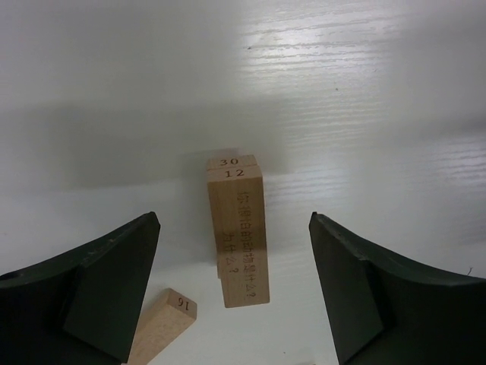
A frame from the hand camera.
The wood block at 235,188 within 4.9 cm of the fingers' ends?
=> Yes.
